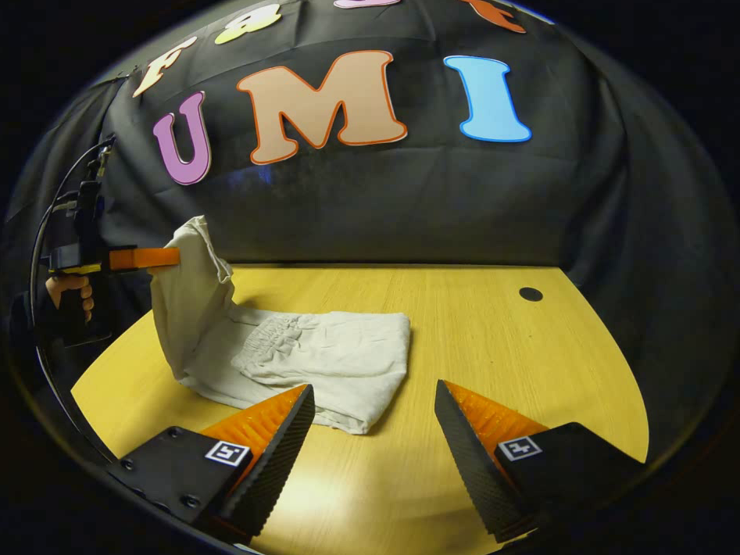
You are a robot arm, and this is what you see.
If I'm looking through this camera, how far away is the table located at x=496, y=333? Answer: 387 millimetres
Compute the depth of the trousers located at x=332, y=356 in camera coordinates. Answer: 348 millimetres
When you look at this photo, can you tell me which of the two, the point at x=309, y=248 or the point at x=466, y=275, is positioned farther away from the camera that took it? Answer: The point at x=309, y=248
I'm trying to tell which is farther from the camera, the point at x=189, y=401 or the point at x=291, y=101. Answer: The point at x=291, y=101
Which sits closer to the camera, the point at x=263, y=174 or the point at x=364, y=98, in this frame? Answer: The point at x=364, y=98
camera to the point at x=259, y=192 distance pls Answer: 575 millimetres
